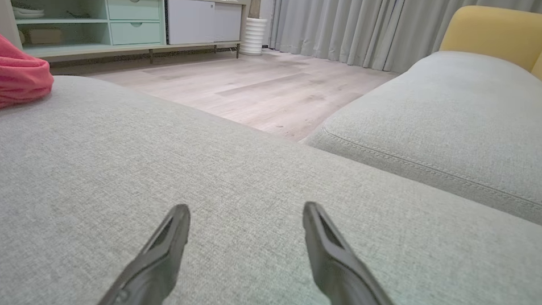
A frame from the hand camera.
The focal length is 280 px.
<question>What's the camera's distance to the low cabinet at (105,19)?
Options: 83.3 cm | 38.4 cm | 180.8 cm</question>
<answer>180.8 cm</answer>
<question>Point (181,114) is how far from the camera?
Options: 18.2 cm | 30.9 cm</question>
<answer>30.9 cm</answer>
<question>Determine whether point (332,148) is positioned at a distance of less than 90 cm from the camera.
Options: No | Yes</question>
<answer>Yes</answer>
